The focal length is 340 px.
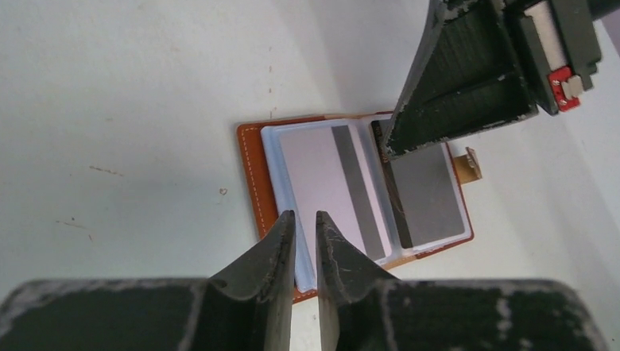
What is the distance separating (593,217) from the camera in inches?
12.73

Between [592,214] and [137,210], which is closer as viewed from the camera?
[137,210]

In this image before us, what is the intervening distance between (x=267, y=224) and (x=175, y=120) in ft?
0.251

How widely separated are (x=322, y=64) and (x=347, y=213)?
105 mm

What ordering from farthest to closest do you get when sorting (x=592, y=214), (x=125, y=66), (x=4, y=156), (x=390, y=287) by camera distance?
(x=592, y=214), (x=125, y=66), (x=4, y=156), (x=390, y=287)

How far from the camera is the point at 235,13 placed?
0.716 ft

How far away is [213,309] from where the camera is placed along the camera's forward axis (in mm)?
36

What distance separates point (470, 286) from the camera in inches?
1.29

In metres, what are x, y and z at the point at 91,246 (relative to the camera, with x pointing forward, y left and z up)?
(0.157, 0.102, -0.033)

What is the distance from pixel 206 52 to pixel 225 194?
0.087 m

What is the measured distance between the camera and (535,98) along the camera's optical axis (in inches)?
6.26

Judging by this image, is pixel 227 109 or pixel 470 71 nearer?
pixel 470 71

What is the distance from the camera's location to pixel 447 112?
0.184 m

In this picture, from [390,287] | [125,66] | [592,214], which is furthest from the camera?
[592,214]

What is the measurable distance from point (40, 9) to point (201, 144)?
10.4 centimetres

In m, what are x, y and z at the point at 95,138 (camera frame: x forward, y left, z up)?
(0.168, 0.107, 0.018)

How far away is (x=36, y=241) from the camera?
0.149 metres

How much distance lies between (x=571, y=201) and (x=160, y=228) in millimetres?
349

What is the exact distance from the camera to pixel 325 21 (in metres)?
0.247

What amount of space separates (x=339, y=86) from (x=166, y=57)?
4.40 inches

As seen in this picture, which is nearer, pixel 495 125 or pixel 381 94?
pixel 495 125

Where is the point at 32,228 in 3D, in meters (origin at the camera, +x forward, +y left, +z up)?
(0.150, 0.123, -0.024)

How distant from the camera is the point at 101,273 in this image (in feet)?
0.511
